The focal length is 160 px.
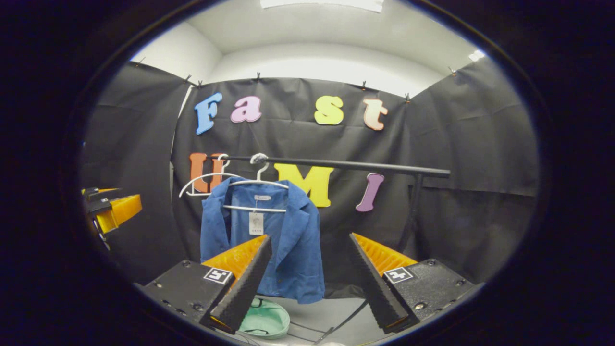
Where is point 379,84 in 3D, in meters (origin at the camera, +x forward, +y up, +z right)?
(0.967, 0.869, 0.588)

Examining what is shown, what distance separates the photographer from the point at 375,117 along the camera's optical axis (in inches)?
36.60

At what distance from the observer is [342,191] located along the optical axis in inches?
36.23

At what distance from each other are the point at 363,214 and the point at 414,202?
29.71 inches

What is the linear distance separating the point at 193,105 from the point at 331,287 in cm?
194.3

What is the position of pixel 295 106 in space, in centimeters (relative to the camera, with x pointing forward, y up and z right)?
(93.4, 53.2, -8.6)

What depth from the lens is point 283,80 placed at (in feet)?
2.978

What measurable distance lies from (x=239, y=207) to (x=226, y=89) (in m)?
1.014

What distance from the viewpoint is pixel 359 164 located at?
29.9 cm

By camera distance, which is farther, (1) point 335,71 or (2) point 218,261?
(1) point 335,71

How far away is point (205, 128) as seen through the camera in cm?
83.2

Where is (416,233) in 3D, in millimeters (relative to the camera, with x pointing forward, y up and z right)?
(764, -417, 702)

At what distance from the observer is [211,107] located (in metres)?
0.832

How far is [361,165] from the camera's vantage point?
294 millimetres

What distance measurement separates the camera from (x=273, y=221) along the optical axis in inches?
19.21

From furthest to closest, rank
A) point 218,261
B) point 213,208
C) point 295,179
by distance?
point 295,179 > point 213,208 > point 218,261

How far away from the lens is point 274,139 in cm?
91.2

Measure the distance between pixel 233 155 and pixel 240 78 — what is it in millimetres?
796

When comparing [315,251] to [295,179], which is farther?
[295,179]

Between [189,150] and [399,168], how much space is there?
114.6cm

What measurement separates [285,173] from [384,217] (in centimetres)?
74.6

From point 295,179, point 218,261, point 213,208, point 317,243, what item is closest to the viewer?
point 218,261
